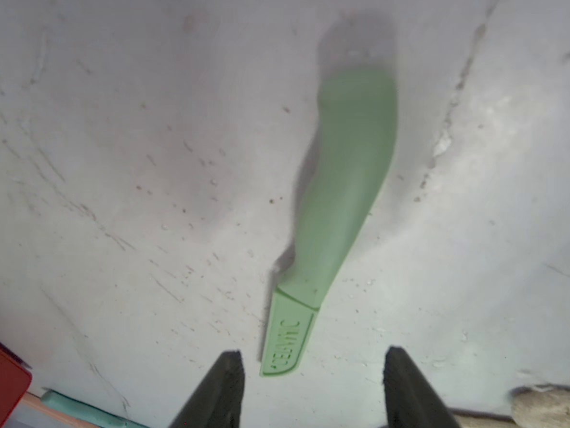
Lateral shift needed to align the end effector with the mint green knife at (x=349, y=186)? In m, please. Answer in JSON. Positive means right.
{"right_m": 0.010}
Along the approach vector, what's the offset from the TCP to the mint green knife at (x=349, y=186)? In m, please. Answer in JSON.
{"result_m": 0.016}
In the hand cam, gripper up or down to aim squarely at the mint green knife at (x=349, y=186)? Answer in JSON.
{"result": "up"}
